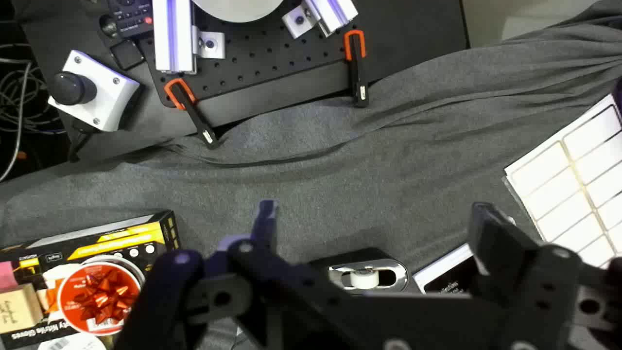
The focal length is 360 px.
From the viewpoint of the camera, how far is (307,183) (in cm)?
55.8

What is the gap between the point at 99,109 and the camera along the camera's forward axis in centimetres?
45.1

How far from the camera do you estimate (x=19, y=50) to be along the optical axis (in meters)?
0.982

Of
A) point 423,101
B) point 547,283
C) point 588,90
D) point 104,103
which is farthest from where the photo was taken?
point 588,90

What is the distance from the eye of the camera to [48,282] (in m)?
0.470

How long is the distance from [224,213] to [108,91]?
0.744ft

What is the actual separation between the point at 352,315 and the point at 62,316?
542 mm

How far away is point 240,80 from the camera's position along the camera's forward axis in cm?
51.5

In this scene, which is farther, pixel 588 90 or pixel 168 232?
pixel 588 90

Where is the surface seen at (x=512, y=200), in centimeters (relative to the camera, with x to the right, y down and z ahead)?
(34.3, 3.9, 60.7)

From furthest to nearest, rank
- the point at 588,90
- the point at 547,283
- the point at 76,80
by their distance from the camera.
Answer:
the point at 588,90, the point at 76,80, the point at 547,283

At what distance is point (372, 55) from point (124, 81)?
34.6 cm

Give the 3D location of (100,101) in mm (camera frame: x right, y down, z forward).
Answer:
(-265, -95, 449)

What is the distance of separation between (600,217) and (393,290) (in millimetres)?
416

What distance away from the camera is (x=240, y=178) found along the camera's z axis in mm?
537

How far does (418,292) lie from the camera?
2.006 ft

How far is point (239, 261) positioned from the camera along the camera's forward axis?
108 millimetres

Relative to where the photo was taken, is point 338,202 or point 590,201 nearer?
point 338,202

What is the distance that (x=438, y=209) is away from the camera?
0.591 meters

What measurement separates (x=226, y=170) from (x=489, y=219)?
43.0 cm

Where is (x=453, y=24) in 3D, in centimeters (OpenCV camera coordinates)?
(21.8, -23.4, 54.5)

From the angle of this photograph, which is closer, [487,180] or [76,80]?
[76,80]

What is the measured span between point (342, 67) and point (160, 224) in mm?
343
